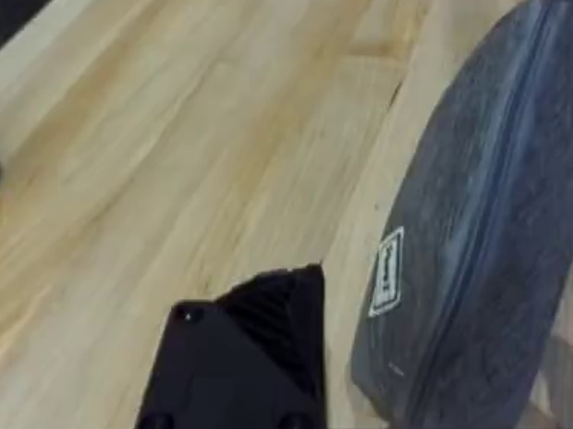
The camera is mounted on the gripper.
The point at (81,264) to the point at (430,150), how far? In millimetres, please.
About 200 millimeters

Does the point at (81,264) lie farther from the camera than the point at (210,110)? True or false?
False

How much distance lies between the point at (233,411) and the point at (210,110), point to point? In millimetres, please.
About 295 millimeters

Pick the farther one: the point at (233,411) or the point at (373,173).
The point at (373,173)

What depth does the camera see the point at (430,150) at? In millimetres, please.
About 240 millimeters

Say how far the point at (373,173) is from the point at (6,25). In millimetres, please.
About 2104 millimeters

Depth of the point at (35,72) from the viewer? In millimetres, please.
About 435 millimeters

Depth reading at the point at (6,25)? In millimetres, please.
About 2050 millimeters

